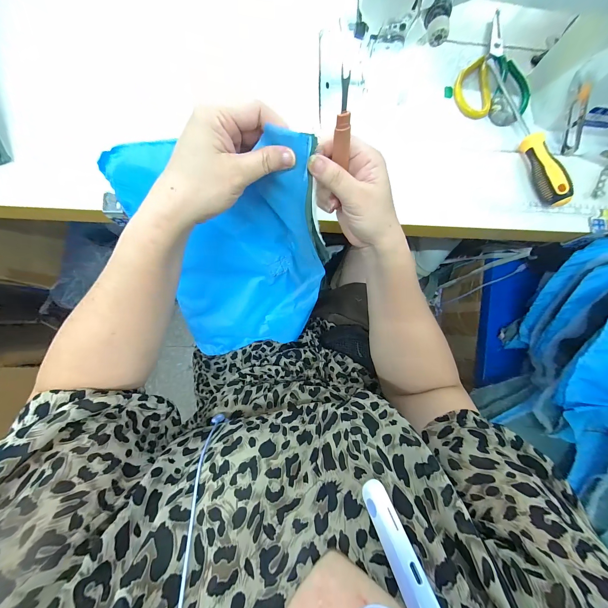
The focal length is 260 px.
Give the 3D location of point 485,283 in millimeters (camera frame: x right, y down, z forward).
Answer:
(397, -44, 558)

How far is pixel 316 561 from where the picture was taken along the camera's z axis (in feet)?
0.551

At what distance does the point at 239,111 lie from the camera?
0.611 feet

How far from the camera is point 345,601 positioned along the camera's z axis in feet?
0.494

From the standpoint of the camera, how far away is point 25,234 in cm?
47.7

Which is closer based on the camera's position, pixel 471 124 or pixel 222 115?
pixel 222 115

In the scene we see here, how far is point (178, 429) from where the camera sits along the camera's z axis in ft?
0.971

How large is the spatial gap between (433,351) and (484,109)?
0.388m

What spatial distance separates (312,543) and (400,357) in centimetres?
20.0

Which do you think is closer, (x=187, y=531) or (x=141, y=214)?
(x=187, y=531)

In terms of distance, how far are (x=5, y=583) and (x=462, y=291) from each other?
29.61 inches

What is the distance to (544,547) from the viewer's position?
0.167m

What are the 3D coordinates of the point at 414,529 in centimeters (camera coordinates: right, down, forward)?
(7.0, 14.3, 16.2)

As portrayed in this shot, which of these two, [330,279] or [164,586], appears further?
[330,279]

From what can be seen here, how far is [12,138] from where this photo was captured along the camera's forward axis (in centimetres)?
32.7

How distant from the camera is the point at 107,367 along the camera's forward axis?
0.770 feet

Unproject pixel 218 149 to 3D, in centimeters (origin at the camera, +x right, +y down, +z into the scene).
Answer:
(-6.3, -11.4, 18.8)

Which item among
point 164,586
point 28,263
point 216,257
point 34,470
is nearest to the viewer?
point 164,586

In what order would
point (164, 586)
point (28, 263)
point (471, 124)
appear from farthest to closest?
point (28, 263) → point (471, 124) → point (164, 586)

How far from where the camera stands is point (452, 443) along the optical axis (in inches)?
9.42

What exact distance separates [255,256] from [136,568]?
29.7cm

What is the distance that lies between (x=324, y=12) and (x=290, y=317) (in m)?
0.482

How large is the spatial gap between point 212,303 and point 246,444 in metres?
0.251
